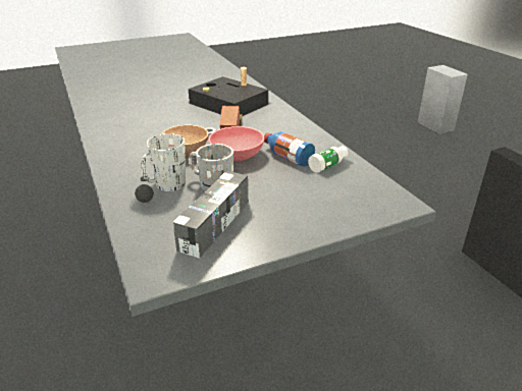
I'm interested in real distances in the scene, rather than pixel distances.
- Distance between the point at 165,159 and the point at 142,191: 0.092 meters
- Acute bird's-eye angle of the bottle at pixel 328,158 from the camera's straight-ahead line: 51°
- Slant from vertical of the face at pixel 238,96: 88°
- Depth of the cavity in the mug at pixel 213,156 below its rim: 0.087 meters
